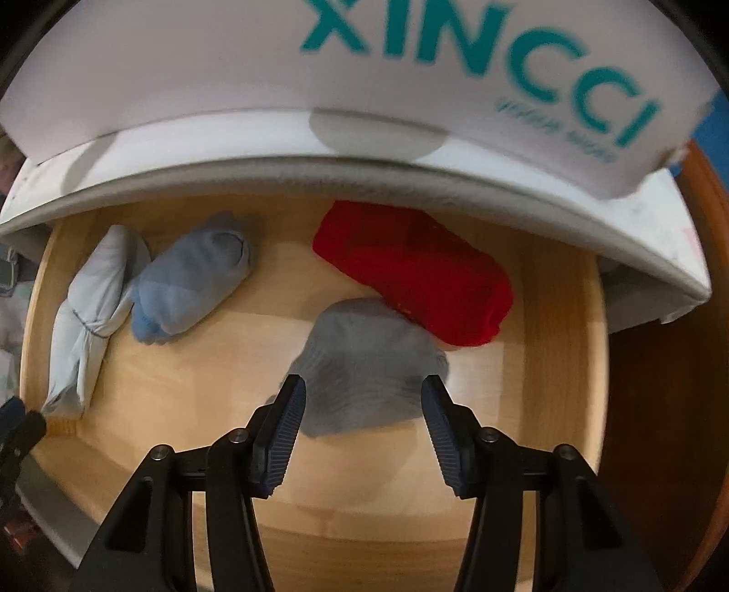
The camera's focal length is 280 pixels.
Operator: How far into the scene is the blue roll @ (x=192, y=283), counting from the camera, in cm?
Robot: Around 14.4 cm.
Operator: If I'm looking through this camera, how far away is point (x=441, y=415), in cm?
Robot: Around 8.9 cm.
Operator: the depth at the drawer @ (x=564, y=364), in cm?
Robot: Around 13.4 cm.
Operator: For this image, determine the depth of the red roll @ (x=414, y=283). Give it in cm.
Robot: Around 15.2 cm.
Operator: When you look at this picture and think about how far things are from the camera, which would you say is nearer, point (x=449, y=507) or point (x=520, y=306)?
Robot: Point (x=449, y=507).
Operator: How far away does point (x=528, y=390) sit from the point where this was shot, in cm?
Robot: Around 16.6 cm.
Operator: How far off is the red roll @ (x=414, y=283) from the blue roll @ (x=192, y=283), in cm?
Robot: Around 12.9 cm.
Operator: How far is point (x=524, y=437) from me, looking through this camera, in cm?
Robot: Around 15.8 cm.
